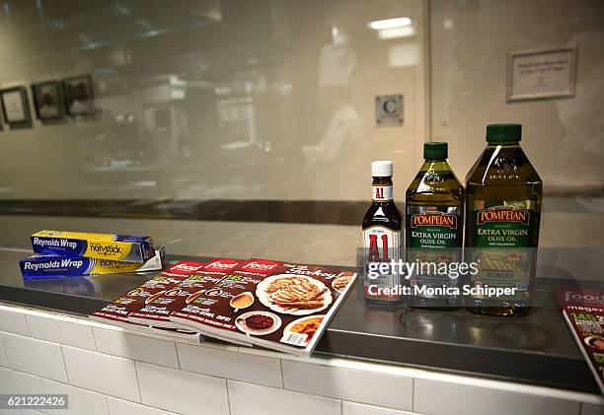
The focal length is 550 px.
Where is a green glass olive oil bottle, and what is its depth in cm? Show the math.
Position in the image: (501, 223)
Opposite edges: (499, 313), (503, 124)
Size in the image = sqrt((503 - 499)^2 + (313 - 124)^2) = 189 px
True size ≈ 26.9 cm
Depth = focal length * true size / size in the image = 550 * 26.9 / 189 = 78.3 cm
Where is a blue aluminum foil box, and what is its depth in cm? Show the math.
Position in the image: (82, 265)
Opposite edges: (20, 267), (161, 263)
Size in the image = sqrt((161 - 20)^2 + (267 - 263)^2) = 141 px
True size ≈ 28.3 cm
Depth = focal length * true size / size in the image = 550 * 28.3 / 141 = 110.4 cm
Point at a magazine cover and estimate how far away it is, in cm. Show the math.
Position in the image: (270, 305)
Opposite edges: (170, 318), (349, 289)
Size in the image = sqrt((349 - 170)^2 + (318 - 289)^2) = 181 px
True size ≈ 28.5 cm
Depth = focal length * true size / size in the image = 550 * 28.5 / 181 = 86.6 cm
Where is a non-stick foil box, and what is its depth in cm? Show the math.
Position in the image: (94, 245)
Opposite edges: (32, 241), (154, 249)
Size in the image = sqrt((154 - 32)^2 + (249 - 241)^2) = 122 px
True size ≈ 24.3 cm
Depth = focal length * true size / size in the image = 550 * 24.3 / 122 = 109.5 cm
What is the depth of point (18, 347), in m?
1.13
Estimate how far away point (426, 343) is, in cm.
77.2
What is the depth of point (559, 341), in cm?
75.0
